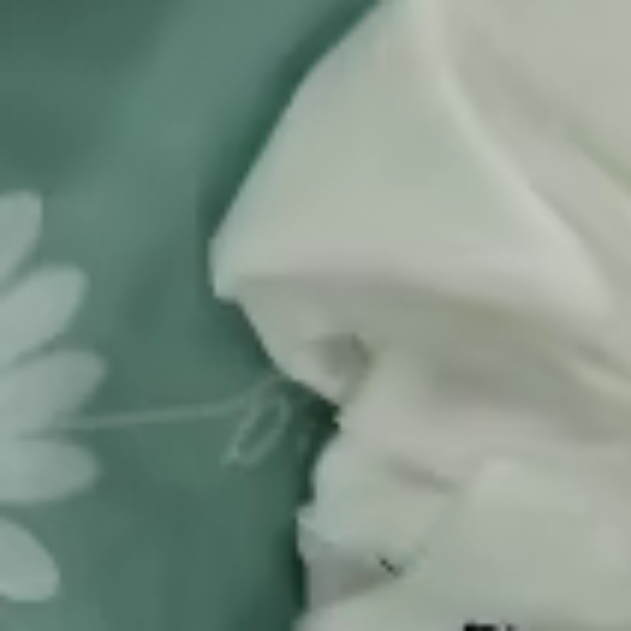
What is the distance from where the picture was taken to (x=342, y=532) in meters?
0.329

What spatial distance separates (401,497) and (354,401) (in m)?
0.024

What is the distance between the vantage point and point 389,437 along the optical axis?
1.046 ft

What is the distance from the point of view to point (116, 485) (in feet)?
0.974

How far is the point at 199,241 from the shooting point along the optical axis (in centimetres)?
30.6

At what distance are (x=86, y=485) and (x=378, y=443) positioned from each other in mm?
68

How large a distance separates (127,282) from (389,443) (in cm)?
7.0

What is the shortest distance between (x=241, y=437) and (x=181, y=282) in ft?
0.130

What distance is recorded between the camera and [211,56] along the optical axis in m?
0.304

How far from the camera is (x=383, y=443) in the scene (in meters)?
0.320

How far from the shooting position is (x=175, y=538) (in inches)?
12.19

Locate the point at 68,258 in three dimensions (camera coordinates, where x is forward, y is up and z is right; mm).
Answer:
(283, 11, -49)

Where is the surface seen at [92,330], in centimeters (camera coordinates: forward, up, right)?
(28.9, -0.3, -4.5)

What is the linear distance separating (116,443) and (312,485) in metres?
0.059

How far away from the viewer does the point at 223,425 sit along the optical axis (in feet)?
1.035

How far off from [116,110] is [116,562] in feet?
0.308

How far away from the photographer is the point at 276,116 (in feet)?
1.043

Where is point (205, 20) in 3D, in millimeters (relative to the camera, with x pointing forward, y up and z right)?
(302, 61, -23)
